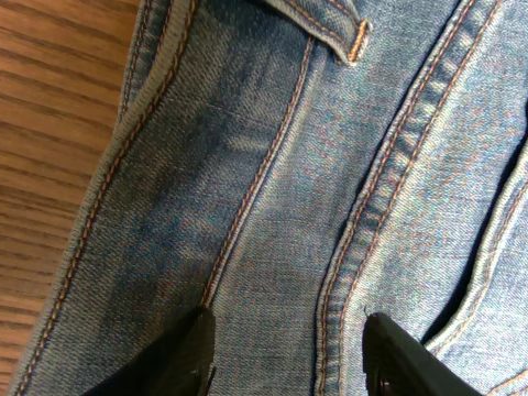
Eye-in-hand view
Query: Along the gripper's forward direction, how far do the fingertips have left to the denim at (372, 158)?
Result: Looks like 3.3 centimeters.
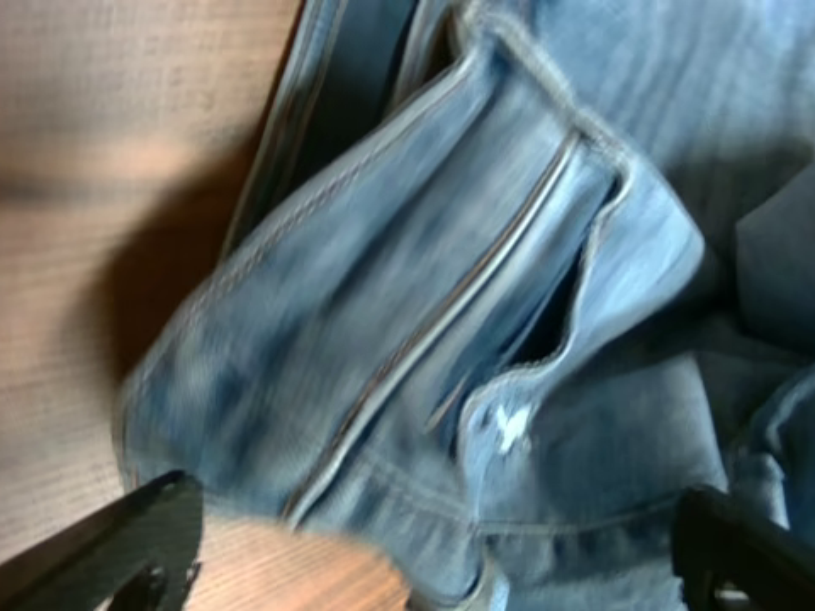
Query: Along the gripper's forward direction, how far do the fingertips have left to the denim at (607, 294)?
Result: Looks like 7.8 centimeters.
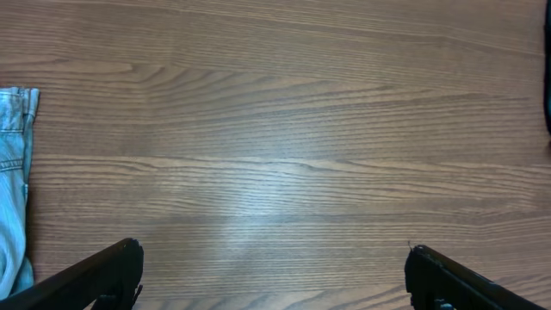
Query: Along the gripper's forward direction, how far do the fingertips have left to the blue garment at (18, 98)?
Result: Looks like 21.3 centimeters.
